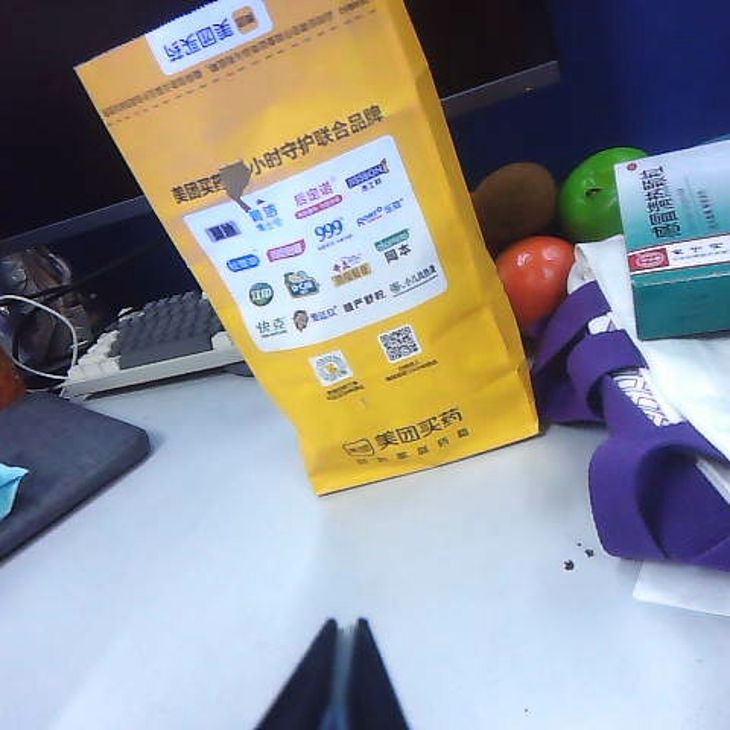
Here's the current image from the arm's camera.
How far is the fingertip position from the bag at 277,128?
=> 27.8 cm
